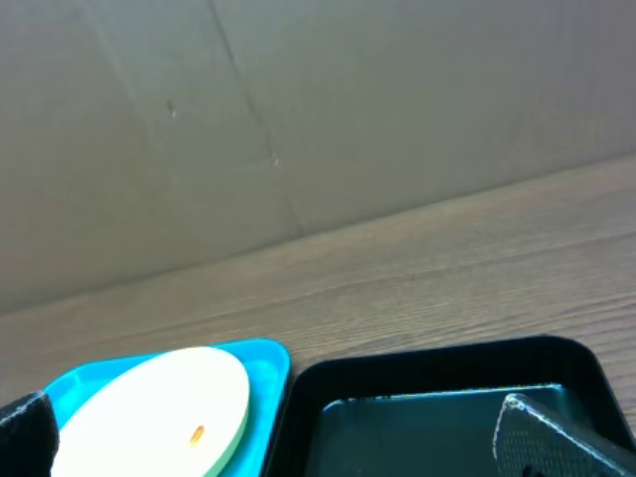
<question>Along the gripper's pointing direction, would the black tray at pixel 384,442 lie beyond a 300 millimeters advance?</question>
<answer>No</answer>
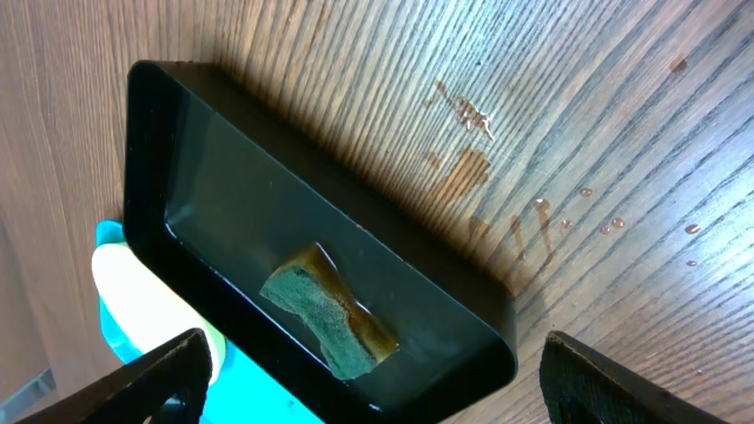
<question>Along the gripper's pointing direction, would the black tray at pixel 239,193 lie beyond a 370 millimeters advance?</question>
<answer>No</answer>
